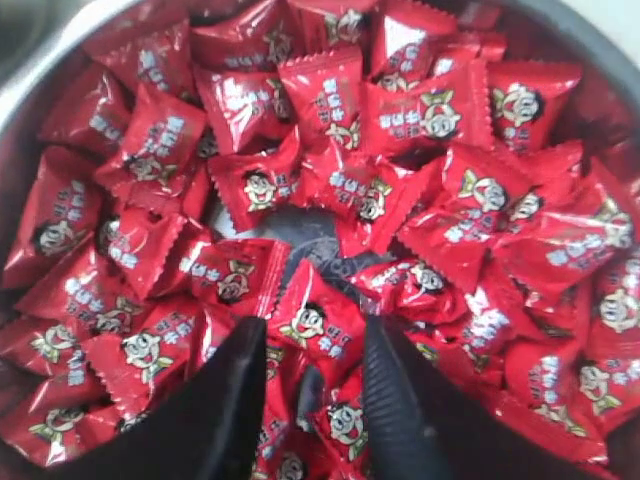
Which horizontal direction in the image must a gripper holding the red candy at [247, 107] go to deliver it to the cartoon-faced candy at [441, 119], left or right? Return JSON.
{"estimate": "right"}
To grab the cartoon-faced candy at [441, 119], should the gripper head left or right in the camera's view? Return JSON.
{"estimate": "right"}
